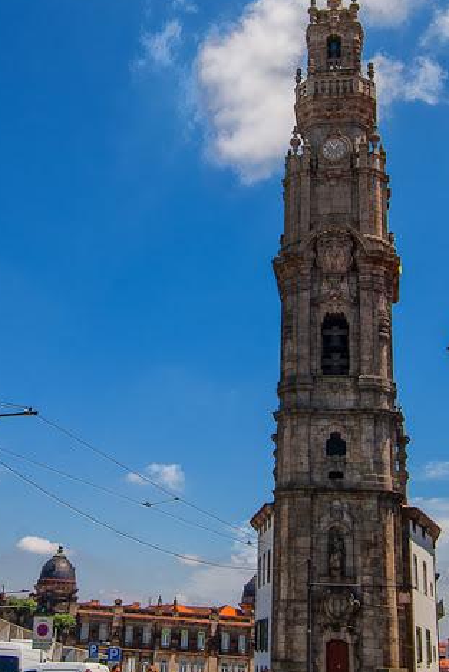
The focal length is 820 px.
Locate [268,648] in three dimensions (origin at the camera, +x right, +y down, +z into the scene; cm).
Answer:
(254, 1783, 4647)

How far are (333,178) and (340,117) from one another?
502cm

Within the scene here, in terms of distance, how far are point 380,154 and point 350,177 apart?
2.86 meters

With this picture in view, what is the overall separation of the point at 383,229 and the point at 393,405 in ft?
37.6

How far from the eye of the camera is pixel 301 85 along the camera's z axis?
57.4 m

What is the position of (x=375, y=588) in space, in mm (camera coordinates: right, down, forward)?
(8033, 13422, 43458)

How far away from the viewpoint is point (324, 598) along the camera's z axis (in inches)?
1711

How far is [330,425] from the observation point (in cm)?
4677

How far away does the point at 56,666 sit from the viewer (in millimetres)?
25510

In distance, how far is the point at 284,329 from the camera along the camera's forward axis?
5033 cm

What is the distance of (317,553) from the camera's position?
44.4m

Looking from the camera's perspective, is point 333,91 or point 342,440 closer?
point 342,440

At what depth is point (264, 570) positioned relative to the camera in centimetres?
5413

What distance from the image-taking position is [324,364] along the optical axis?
1927 inches

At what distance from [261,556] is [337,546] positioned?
13219 mm

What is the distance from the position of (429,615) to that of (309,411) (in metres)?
17.8

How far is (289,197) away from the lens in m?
53.5

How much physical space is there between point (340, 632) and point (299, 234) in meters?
23.8

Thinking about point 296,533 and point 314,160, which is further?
point 314,160

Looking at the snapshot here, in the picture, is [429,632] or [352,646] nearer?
[352,646]

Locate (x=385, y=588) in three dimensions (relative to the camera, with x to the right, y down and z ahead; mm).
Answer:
(8543, 13384, 43338)
